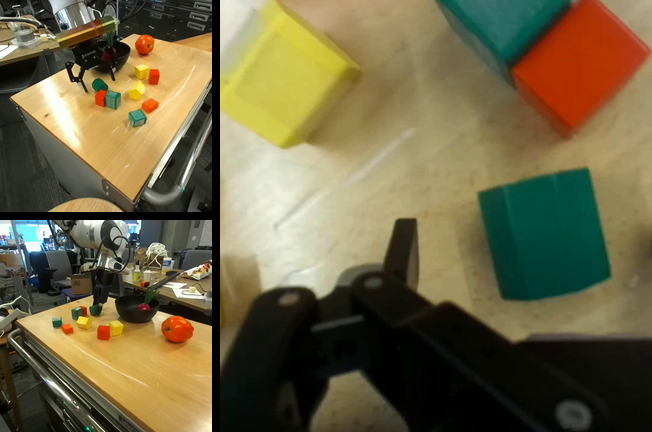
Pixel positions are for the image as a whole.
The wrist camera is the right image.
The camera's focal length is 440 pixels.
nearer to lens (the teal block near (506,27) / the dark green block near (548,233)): the teal block
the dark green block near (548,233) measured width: 0.041 meters
